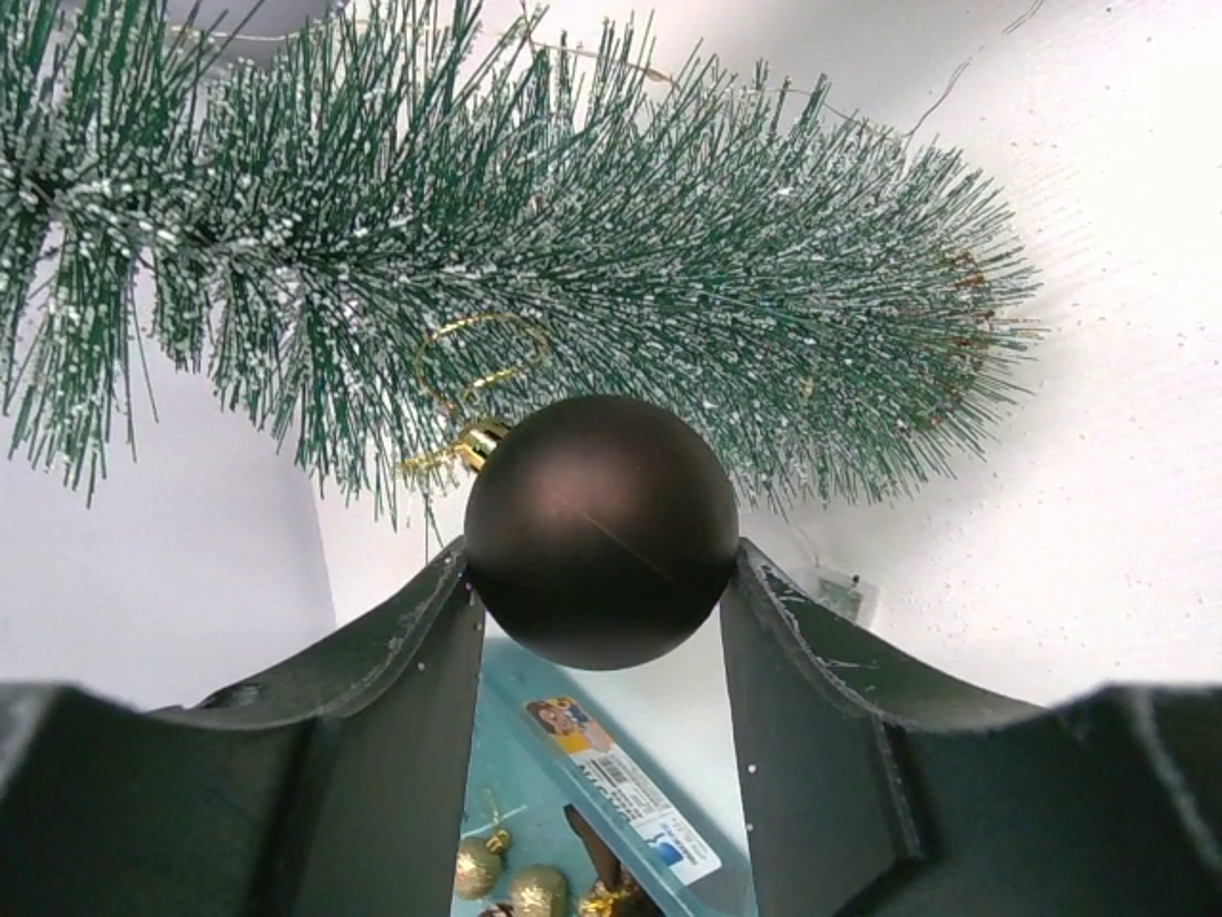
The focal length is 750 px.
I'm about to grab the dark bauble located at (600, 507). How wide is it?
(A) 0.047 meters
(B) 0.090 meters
(A)
